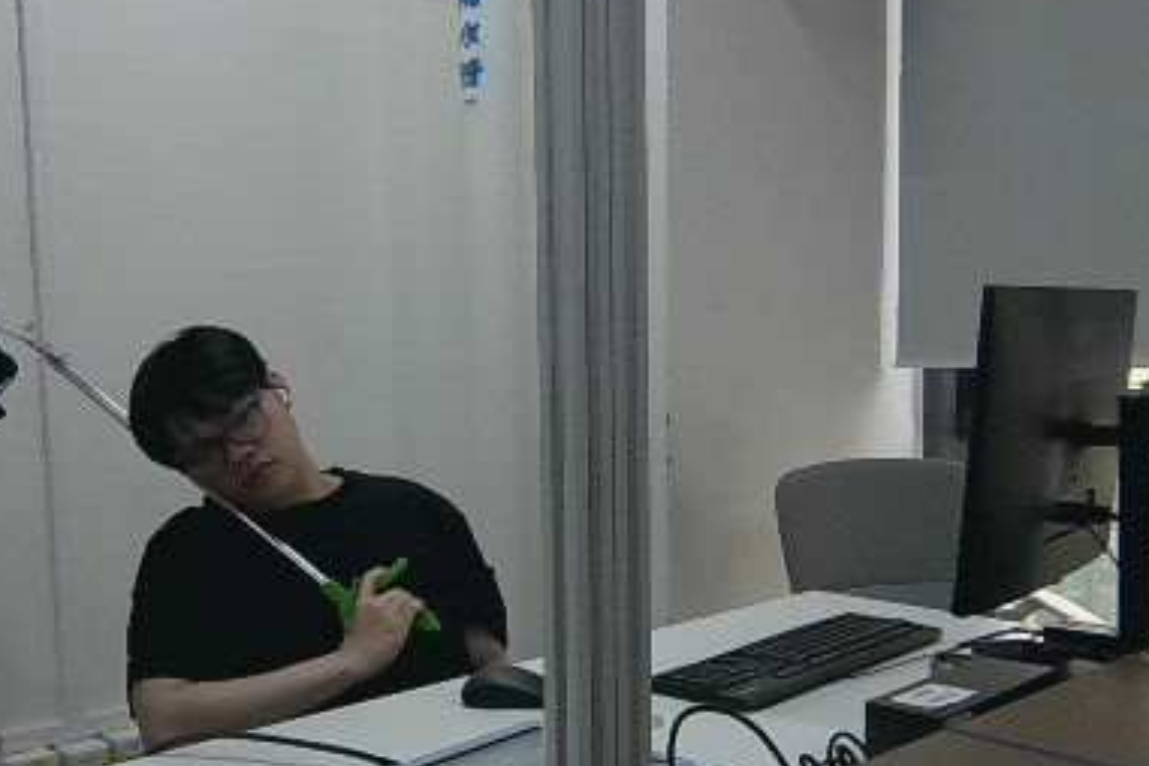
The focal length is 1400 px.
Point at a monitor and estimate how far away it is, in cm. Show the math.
Pixel: (1063, 456)
Endpoints: (1056, 579), (1074, 287)
Size in pixels = sqrt((1074 - 1056)^2 + (579 - 287)^2) = 293 px
Actual size: about 31.0 cm
Distance = focal length * actual size / size in pixels = 1400 * 31.0 / 293 = 148.1 cm
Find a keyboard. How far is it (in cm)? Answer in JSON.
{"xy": [761, 674], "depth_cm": 160.2}
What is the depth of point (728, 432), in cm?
286.7
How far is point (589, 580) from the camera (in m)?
0.783
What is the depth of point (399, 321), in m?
3.137
